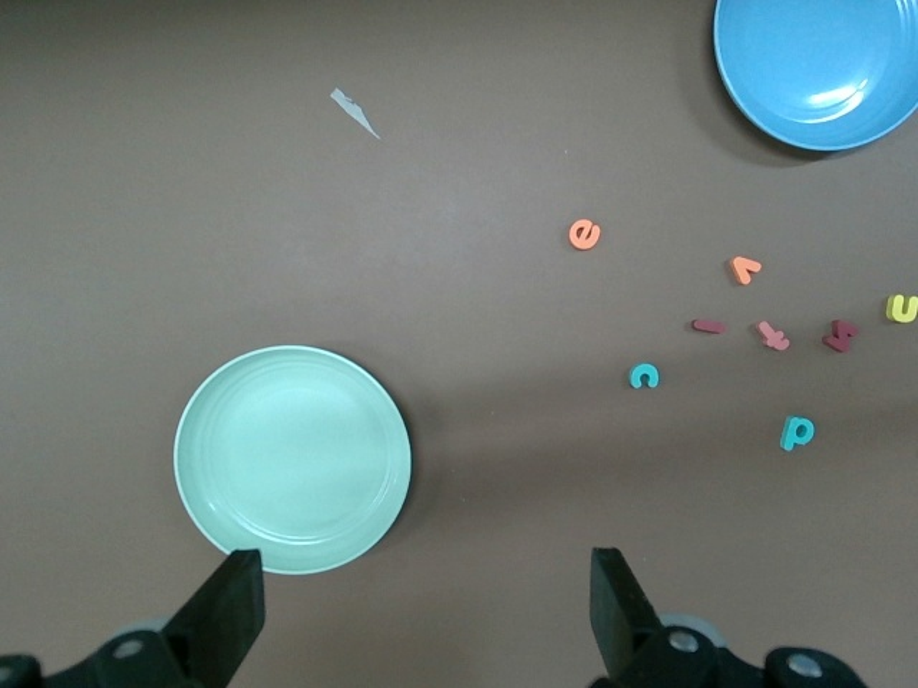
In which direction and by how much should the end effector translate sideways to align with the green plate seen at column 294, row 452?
left 137 mm

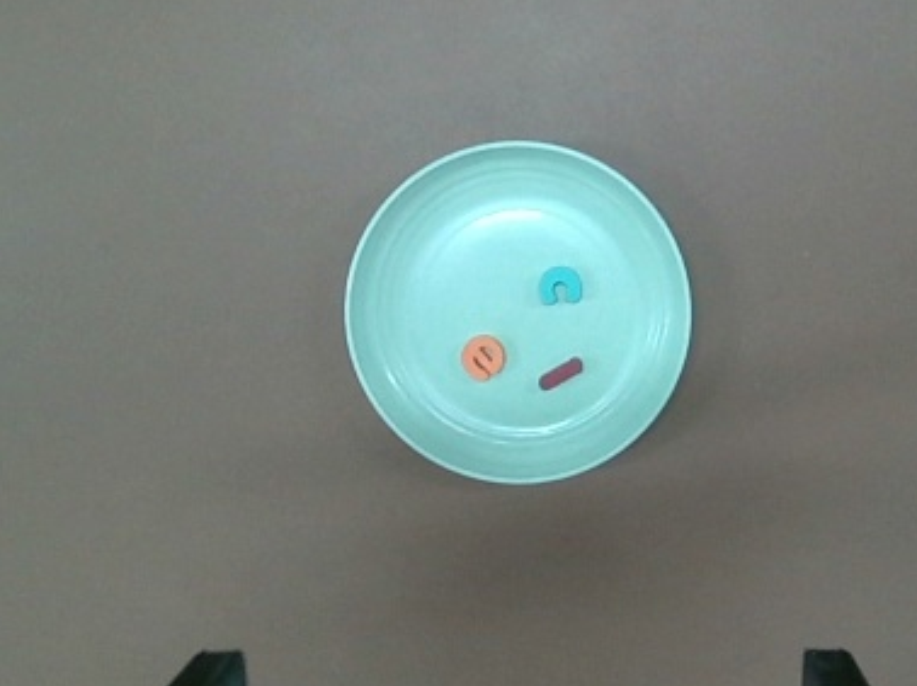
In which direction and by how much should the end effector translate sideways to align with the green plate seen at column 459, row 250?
left 65 mm

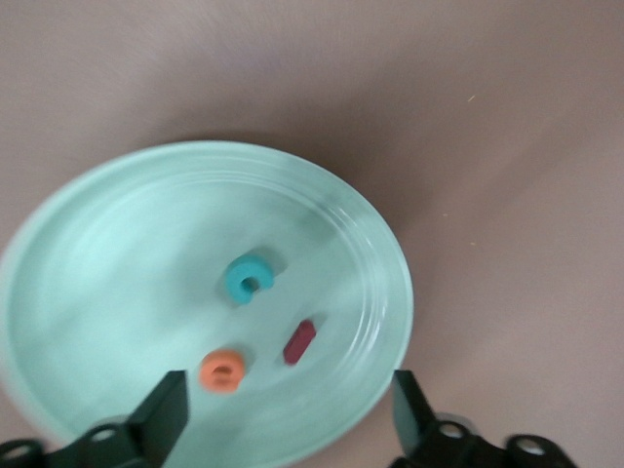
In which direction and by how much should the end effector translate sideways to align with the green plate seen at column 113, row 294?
left 89 mm

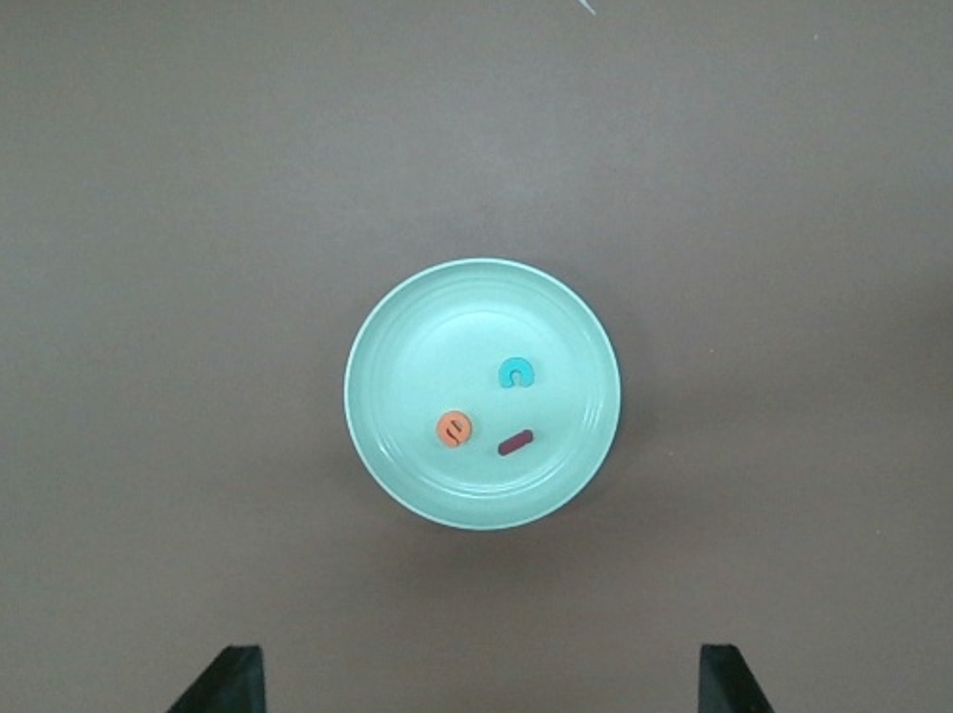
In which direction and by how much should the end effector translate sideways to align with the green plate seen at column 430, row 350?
left 64 mm

